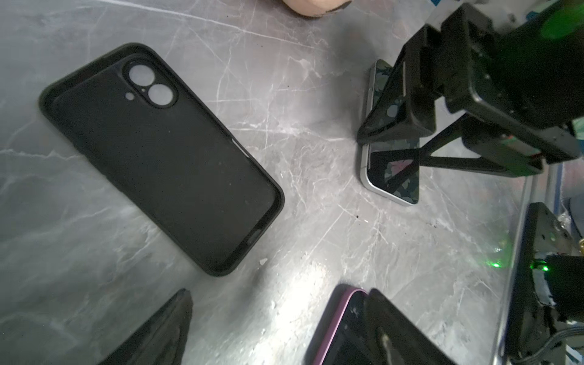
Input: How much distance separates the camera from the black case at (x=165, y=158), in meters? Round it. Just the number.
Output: 0.14
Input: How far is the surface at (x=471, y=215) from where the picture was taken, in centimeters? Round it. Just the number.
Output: 24
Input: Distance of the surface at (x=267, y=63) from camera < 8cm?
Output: no
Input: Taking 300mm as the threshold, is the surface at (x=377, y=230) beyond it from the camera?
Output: no
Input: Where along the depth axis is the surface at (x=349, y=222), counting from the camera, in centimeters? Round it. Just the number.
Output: 18
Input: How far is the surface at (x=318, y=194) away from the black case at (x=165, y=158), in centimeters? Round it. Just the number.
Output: 12
